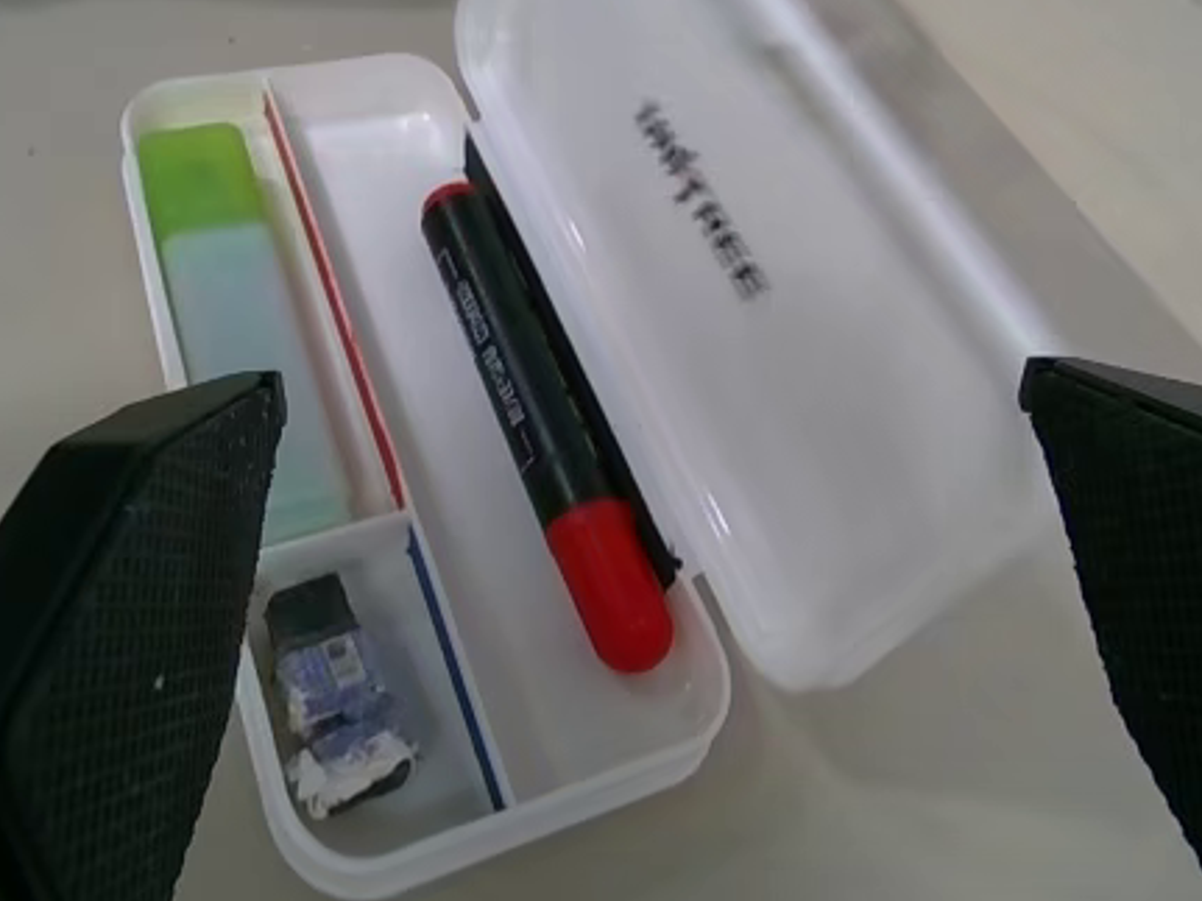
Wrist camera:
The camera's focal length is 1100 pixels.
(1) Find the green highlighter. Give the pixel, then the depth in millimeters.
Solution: (221, 266), 267 millimeters
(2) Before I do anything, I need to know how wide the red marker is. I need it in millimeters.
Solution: 16 millimeters
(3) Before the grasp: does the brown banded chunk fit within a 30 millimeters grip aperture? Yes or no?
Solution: I'd need a view that shows the brown banded chunk, and this one doesn't.
